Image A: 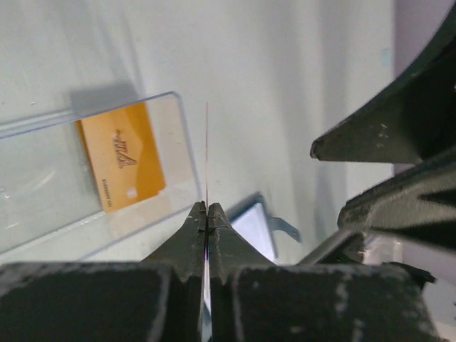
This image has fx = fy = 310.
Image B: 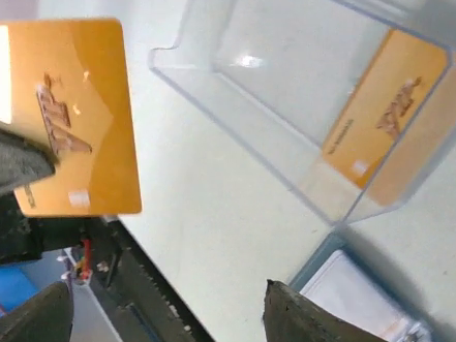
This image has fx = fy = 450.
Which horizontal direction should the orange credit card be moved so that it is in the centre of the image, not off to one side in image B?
right
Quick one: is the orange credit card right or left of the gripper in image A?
left
